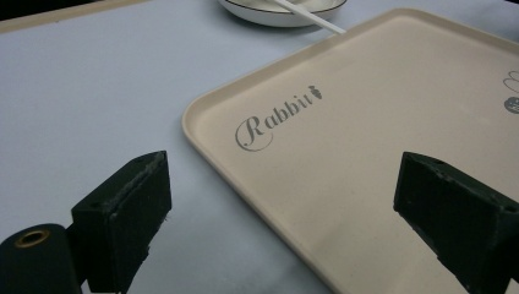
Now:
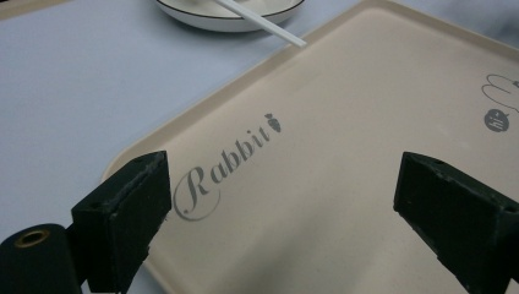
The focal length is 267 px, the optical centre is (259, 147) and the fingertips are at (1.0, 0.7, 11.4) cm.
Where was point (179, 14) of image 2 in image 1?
[237, 8]
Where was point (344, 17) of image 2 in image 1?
[378, 20]
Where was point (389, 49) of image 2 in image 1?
[418, 47]
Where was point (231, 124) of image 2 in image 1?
[280, 91]
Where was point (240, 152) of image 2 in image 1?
[288, 109]
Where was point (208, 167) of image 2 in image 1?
[263, 117]
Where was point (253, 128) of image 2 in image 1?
[299, 94]
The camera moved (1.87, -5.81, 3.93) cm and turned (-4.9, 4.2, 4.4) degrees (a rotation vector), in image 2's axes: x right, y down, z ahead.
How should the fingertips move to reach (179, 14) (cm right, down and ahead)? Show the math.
Same point in image 1: (237, 8)
Lens distortion: small
Corrected for the turn = (237, 8) rotated by (4.9, -4.2, -4.4) degrees = (203, -21)
Parallax in y = -21 - 14 = -35 px
Pixels from centre = -21 - 147 = -168 px
Depth = (focal length × move down - pixels from centre × move ahead) / parallax = (267 × (-5.81) - (-168) × 3.93) / (-35) = (-1551.27 - (-660.24)) / (-35) = -891.03 / (-35) = 25.5 cm
Right of the camera ≈ -7.7 cm
Down from the camera ≈ -12.9 cm
Offset = (right, down, depth) - fingertips = (-7.7, -12.9, 25.5) - (1.0, 0.7, 11.4) = (-8.7, -13.6, 14.1) cm
Between the fingers? no
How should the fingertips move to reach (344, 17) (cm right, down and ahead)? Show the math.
Same point in image 1: (378, 20)
Lens distortion: small
Corrected for the turn = (378, 20) rotated by (4.9, -4.2, -4.4) degrees = (349, -13)
Parallax in y = -13 - 17 = -30 px
Pixels from centre = -13 - 147 = -160 px
Depth = (focal length × move down - pixels from centre × move ahead) / parallax = (267 × (-5.81) - (-160) × 3.93) / (-30) = (-1551.27 - (-628.8)) / (-30) = -922.47 / (-30) = 30.7 cm
Right of the camera = (x - centre x) × depth / focal length = (344 - 259) × 30.7 / 267 = 9.8 cm
Down from the camera = (y - centre y) × depth / focal length = (17 - 147) × 30.7 / 267 = -14.9 cm
Offset = (right, down, depth) - fingertips = (9.8, -14.9, 30.7) - (1.0, 0.7, 11.4) = (8.8, -15.6, 19.3) cm
Between the fingers? no
